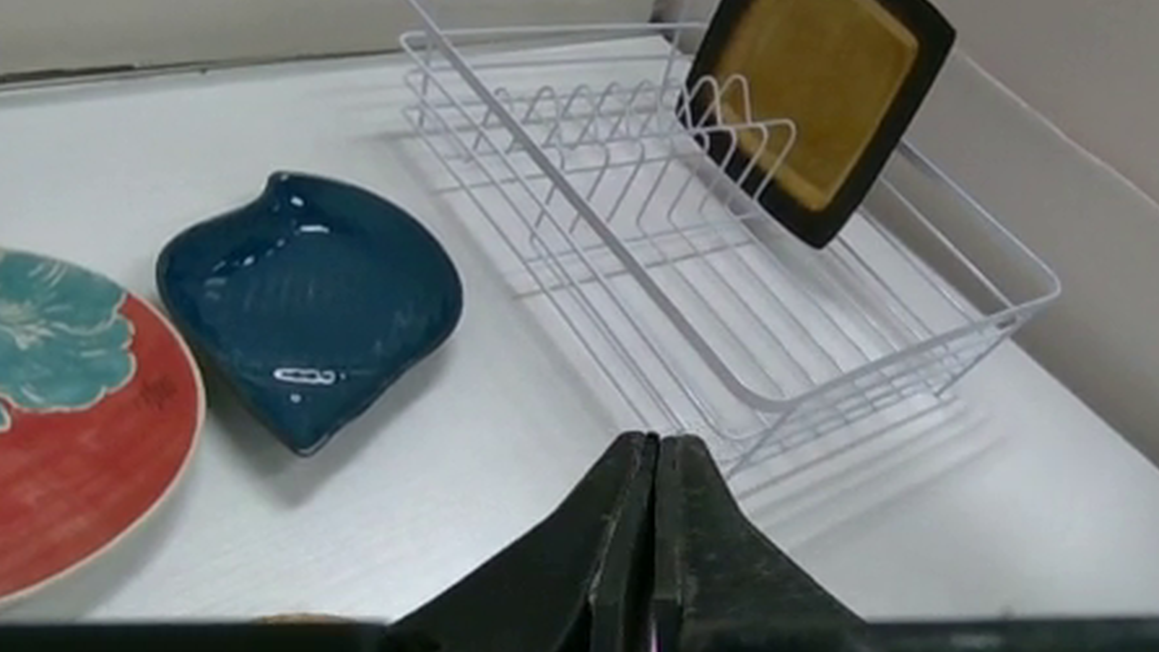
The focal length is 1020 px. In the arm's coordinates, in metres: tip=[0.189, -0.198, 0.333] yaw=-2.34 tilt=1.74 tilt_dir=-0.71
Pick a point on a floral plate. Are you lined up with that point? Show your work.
Floral plate: at (27, 396)
Spot straight below the gripper: below the picture
Error right in the picture ~ -0.215 m
Error up in the picture ~ 0.236 m
Picture right, in the arm's axes = (cos(yaw), sin(yaw)) = (cos(-2.34), sin(-2.34)) = (-0.696, -0.718)
Picture up, in the arm's axes = (-sin(yaw), cos(yaw)) = (0.718, -0.696)
Move = error right * picture right + error up * picture up = -0.215 * (-0.696, -0.718) + 0.236 * (0.718, -0.696) = (0.319, -0.010) m
New position = tip + move = (0.189, -0.198) + (0.319, -0.010) = (0.508, -0.208) m
Length of the move = sqrt(0.319**2 + (-0.010)**2) = 0.319 m
Lined up (within 0.02 m)? 0.319 >= 0.02, so no
